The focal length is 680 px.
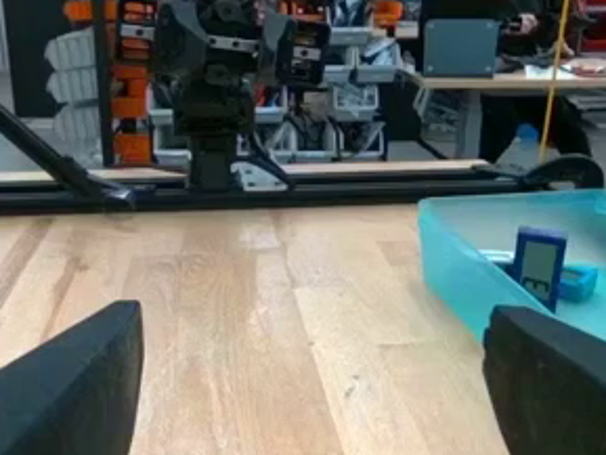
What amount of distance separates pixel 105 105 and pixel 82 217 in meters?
2.209

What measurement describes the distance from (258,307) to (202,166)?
10.39 inches

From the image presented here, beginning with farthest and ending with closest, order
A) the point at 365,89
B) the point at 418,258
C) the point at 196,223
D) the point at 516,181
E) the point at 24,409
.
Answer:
the point at 365,89 → the point at 516,181 → the point at 196,223 → the point at 418,258 → the point at 24,409

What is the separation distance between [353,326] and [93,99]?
2.651 meters

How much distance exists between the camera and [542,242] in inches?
20.69

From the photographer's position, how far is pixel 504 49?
8.404 ft

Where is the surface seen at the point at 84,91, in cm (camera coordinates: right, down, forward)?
(-95.6, -59.5, 289.3)

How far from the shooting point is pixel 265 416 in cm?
40.2

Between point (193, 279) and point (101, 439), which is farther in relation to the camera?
point (193, 279)

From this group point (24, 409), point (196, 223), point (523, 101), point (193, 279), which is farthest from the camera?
point (523, 101)

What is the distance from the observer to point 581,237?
638mm

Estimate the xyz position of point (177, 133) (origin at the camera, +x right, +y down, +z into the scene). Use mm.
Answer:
(-137, -102, 726)

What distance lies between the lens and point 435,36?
2.357m

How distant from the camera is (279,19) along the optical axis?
0.590m

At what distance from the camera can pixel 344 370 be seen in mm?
452

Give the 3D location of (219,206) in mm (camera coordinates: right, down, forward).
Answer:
(-94, -23, 748)

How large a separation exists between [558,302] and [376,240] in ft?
0.591

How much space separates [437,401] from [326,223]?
0.315 m

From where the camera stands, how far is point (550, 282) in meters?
0.532

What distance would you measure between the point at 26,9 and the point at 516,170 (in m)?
3.868

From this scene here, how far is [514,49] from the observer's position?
8.471ft

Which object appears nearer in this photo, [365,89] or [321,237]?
[321,237]

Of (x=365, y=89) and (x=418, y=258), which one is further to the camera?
(x=365, y=89)
